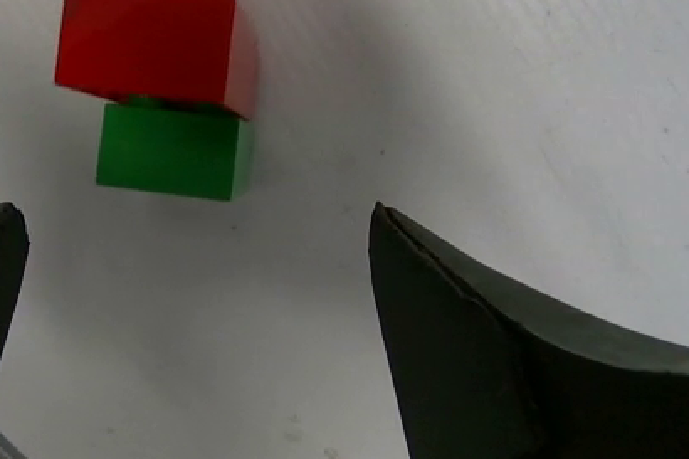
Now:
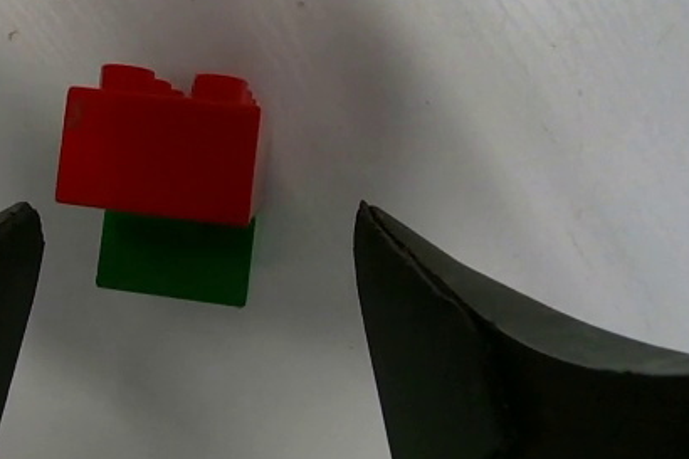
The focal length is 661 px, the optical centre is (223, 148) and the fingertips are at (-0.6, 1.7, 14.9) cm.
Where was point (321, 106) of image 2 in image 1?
[306, 29]
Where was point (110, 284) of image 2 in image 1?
[109, 182]
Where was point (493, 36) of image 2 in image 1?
out of view
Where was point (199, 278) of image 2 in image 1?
[189, 170]
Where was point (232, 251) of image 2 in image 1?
[219, 142]
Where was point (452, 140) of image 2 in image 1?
[430, 62]
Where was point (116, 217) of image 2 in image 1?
[114, 111]
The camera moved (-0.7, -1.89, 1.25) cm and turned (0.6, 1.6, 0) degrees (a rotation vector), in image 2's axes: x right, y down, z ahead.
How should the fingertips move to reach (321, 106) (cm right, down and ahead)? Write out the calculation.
Same point in image 1: (306, 29)
Lens distortion: small
Without the rotation = (306, 29) rotated by (-0.6, -1.6, 0) degrees = (287, 36)
Parallax in y = 36 - 106 = -70 px
Pixels from centre = 36 - 148 = -112 px
Depth = (focal length × move down - pixels from centre × move ahead) / parallax = (661 × (-1.89) - (-112) × 1.25) / (-70) = (-1249.29 - (-140)) / (-70) = -1109.29 / (-70) = 15.8 cm
Right of the camera = (x - centre x) × depth / focal length = (321 - 223) × 15.8 / 661 = 2.3 cm
Down from the camera = (y - centre y) × depth / focal length = (106 - 148) × 15.8 / 661 = -1.0 cm
Offset = (right, down, depth) - fingertips = (2.3, -1.0, 15.8) - (-0.6, 1.7, 14.9) = (2.9, -2.7, 0.9) cm
Between the fingers? no
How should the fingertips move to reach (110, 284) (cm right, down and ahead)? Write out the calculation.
Same point in image 1: (109, 182)
Lens distortion: small
Without the rotation = (109, 182) rotated by (-0.6, -1.6, 0) degrees = (90, 189)
Parallax in y = 189 - 284 = -95 px
Pixels from centre = 189 - 148 = 41 px
Depth = (focal length × move down - pixels from centre × move ahead) / parallax = (661 × (-1.89) - 41 × 1.25) / (-95) = (-1249.29 - 51.25) / (-95) = -1300.54 / (-95) = 13.7 cm
Right of the camera = (x - centre x) × depth / focal length = (110 - 223) × 13.7 / 661 = -2.3 cm
Down from the camera = (y - centre y) × depth / focal length = (284 - 148) × 13.7 / 661 = 2.8 cm
Offset = (right, down, depth) - fingertips = (-2.3, 2.8, 13.7) - (-0.6, 1.7, 14.9) = (-1.7, 1.1, -1.2) cm
Between the fingers? yes
